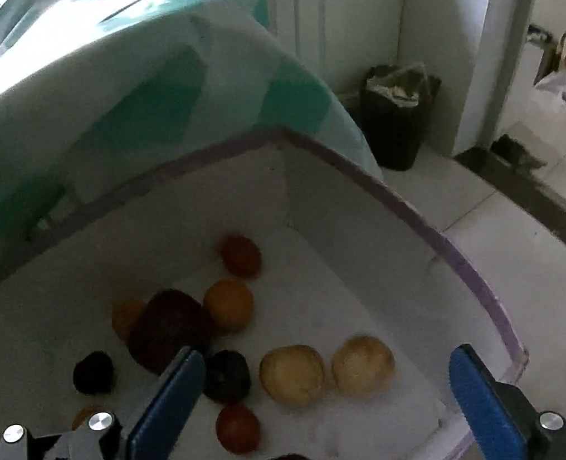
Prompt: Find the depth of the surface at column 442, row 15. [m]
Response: Along the camera's viewing axis, the surface at column 442, row 15 is 0.85 m out.

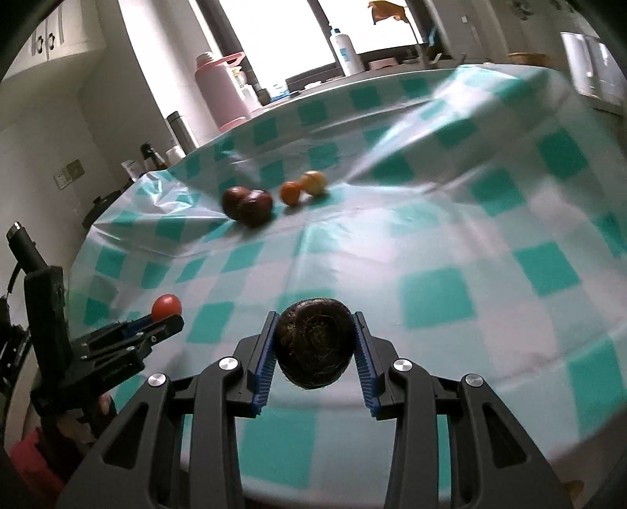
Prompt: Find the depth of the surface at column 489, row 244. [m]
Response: Along the camera's viewing axis, the surface at column 489, row 244 is 0.18 m out.

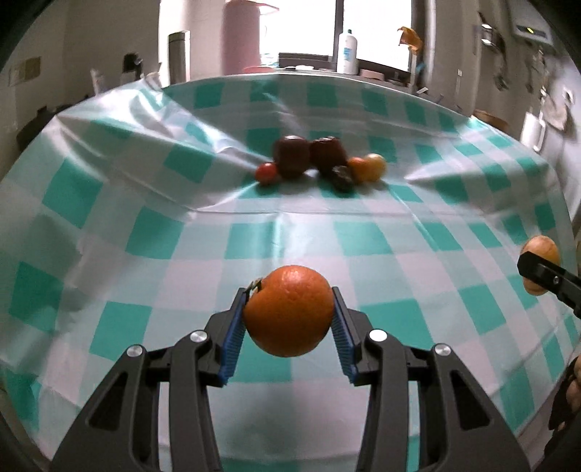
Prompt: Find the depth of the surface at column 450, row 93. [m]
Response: Along the camera's viewing axis, the surface at column 450, row 93 is 0.77 m out.

